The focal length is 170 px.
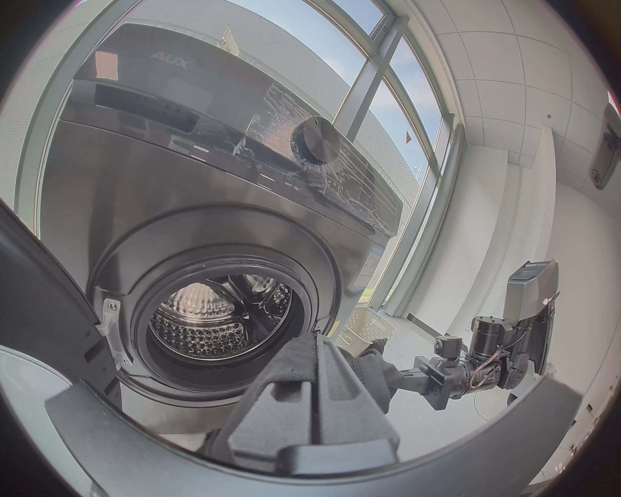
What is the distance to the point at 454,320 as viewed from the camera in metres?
1.68

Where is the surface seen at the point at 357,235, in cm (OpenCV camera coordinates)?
(8.8, -2.4, 30.7)

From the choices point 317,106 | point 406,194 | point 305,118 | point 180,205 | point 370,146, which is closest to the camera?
point 180,205

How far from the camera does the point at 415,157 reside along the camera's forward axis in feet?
4.80

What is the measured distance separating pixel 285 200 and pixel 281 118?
0.10 metres

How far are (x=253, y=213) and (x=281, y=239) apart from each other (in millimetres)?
56

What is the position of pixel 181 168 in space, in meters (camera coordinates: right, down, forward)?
(-0.123, -0.077, 0.126)

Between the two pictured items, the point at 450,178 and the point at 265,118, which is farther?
the point at 450,178

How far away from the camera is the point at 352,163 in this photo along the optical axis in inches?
9.44

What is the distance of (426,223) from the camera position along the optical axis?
182.3 centimetres

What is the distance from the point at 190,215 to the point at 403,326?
7.667ft

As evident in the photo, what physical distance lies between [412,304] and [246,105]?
2561mm

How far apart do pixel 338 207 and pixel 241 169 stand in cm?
15.0

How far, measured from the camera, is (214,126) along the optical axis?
0.400 ft

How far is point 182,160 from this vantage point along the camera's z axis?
0.12 metres

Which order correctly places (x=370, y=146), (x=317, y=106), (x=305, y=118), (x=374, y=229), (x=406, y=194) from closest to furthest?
(x=305, y=118), (x=374, y=229), (x=317, y=106), (x=370, y=146), (x=406, y=194)

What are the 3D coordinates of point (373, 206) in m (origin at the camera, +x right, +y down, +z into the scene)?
(0.118, -0.077, 0.296)

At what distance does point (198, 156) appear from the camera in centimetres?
13.0

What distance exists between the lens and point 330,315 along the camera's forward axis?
14.89 inches

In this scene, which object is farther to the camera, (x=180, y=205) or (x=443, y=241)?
(x=443, y=241)

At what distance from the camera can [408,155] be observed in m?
1.38

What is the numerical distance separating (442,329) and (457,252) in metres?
1.01

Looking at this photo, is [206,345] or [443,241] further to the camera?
[443,241]
